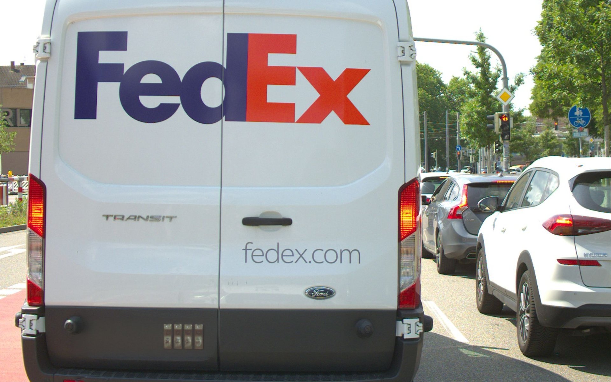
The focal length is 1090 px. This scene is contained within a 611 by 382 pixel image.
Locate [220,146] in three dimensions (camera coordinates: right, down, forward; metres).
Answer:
(-0.40, -0.19, 5.22)

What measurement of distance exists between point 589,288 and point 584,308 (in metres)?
0.16

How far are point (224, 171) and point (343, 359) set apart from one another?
41.0 inches

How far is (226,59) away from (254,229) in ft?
2.70

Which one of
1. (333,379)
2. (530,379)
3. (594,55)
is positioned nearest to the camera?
(333,379)

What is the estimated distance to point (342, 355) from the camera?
16.8ft

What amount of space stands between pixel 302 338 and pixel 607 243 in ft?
12.4

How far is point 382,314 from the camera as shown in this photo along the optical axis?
17.0ft

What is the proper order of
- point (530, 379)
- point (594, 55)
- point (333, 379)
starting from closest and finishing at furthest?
point (333, 379), point (530, 379), point (594, 55)

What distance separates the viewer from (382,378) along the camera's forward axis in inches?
203

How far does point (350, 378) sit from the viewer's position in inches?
201

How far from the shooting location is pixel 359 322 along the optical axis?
16.7ft

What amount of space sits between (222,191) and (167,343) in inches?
30.5

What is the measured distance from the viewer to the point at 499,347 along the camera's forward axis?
9.53m

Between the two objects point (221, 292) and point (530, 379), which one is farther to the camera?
point (530, 379)

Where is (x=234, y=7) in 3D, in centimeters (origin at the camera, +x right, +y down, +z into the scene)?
(-33, -85, 522)

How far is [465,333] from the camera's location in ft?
33.8

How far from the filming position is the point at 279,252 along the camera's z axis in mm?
5130

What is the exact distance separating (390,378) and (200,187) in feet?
4.16

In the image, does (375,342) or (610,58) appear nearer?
(375,342)

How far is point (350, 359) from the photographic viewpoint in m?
5.10

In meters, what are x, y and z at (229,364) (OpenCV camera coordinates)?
(-0.34, 0.82, 5.07)

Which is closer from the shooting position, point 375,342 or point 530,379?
point 375,342
